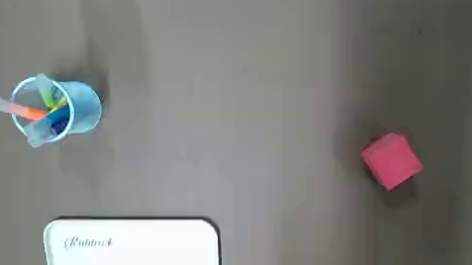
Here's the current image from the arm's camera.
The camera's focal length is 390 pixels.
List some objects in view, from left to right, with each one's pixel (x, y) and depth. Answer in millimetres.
- light blue cup: [85, 105]; 577 mm
- red cube: [391, 159]; 560 mm

